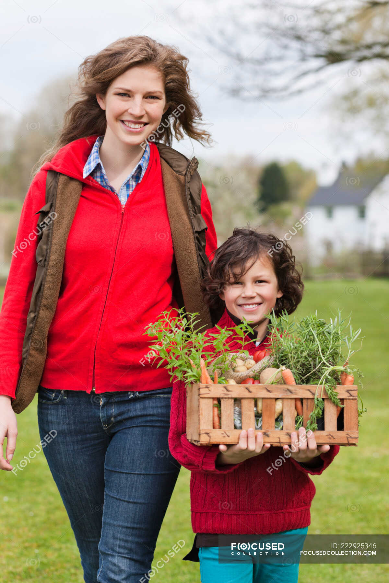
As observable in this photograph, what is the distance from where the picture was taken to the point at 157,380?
2.52m

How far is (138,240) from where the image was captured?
8.32ft

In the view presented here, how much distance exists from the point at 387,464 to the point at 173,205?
537cm

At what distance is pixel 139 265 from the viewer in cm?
253

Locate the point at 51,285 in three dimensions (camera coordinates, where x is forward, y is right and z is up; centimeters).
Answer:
(249, -58, 2)

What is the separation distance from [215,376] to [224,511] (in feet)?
1.83

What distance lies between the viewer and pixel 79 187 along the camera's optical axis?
2.61 meters

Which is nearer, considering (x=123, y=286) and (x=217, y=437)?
(x=217, y=437)

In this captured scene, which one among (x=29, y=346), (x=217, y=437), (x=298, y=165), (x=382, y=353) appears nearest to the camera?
(x=217, y=437)

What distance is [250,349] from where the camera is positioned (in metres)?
2.48

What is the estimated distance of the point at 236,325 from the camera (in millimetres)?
2486

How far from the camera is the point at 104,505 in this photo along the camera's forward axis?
249 centimetres

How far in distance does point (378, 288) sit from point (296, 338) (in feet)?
66.6

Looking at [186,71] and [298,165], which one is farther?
[298,165]

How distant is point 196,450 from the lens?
85.8 inches

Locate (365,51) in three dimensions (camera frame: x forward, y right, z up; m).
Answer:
(9.28, 2.60, 3.66)

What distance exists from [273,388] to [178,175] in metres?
1.19

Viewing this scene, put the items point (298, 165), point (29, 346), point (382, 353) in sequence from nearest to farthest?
point (29, 346) < point (382, 353) < point (298, 165)

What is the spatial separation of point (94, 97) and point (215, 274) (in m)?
1.02

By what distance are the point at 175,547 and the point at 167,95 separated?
330 centimetres

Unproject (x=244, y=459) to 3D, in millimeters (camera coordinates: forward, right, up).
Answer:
(2123, 175, -585)

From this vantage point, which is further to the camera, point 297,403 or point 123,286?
point 123,286

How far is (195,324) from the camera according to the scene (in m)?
2.71
